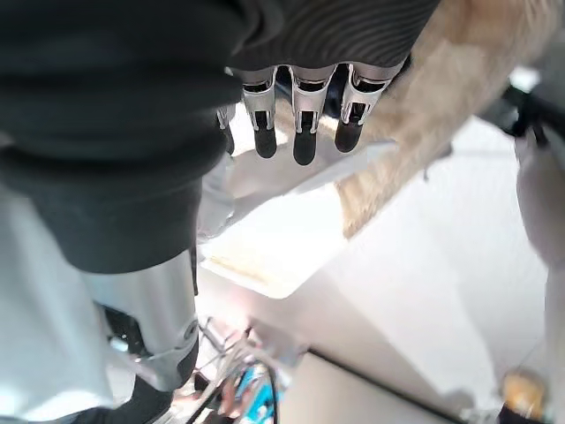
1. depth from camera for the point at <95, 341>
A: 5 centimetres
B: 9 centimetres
B
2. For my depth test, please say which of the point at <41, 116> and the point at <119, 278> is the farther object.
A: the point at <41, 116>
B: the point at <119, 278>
B
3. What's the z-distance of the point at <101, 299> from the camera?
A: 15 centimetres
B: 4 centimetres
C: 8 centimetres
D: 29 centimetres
C
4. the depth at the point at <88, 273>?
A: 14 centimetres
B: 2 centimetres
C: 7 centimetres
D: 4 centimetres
C
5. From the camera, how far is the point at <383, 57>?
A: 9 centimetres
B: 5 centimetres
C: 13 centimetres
A
